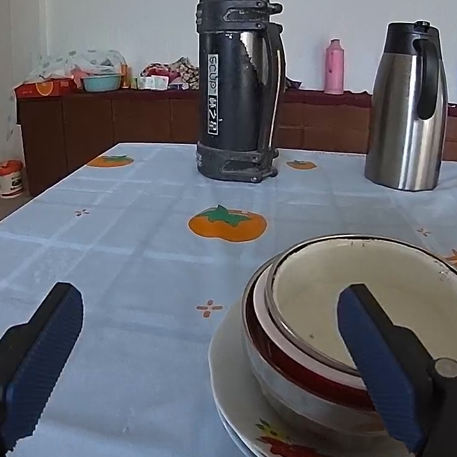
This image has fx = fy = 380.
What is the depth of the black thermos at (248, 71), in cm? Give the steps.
True size ≈ 12.6 cm
Endpoints: (198, 72), (285, 71)
Size in pixels = √((285 - 198)² + (72 - 71)²) = 87 px
Depth = focal length × true size / size in pixels = 380 × 12.6 / 87 = 55.0 cm
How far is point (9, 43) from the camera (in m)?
2.816
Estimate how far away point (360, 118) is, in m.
2.140
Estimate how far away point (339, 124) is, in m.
2.180
